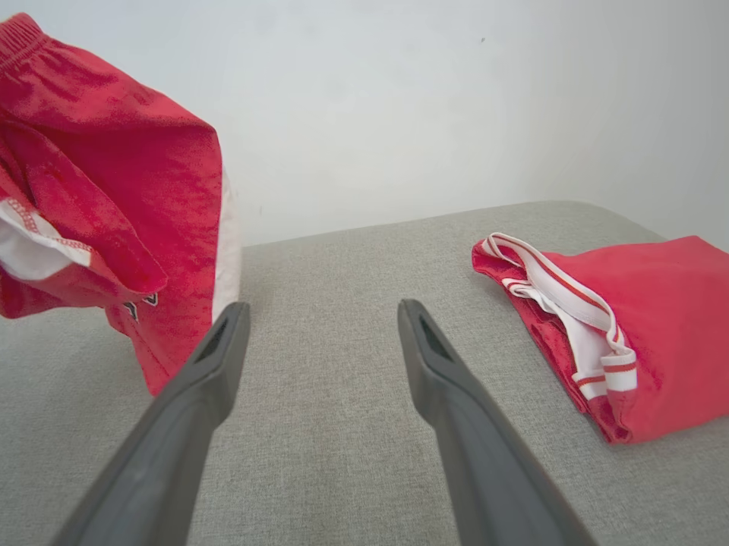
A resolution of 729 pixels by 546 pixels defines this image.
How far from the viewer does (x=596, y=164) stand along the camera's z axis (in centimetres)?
65.3

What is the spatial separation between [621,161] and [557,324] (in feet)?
1.742

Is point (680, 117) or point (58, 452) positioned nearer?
point (58, 452)

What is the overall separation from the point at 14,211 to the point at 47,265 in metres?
0.028

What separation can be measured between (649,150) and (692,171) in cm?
9.6

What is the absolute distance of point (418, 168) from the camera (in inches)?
24.97

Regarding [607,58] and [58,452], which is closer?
[58,452]

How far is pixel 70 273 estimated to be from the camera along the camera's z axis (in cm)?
17.3

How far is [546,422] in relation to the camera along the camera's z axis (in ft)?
0.714

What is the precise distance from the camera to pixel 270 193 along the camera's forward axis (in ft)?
2.075

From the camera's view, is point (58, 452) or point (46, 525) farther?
point (58, 452)

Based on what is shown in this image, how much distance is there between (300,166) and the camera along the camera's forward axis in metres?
0.616

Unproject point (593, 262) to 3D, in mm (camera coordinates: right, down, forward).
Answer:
(175, -8, 298)

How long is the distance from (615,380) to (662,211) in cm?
66.6

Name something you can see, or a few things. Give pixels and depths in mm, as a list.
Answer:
- red shorts (78, 152): 189 mm
- folded red garment (685, 318): 238 mm
- grey cushion (320, 250): 442 mm

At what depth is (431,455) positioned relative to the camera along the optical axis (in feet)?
0.679

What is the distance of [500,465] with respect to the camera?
66mm

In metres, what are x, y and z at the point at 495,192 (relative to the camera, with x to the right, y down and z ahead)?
(0.221, -0.135, 0.662)
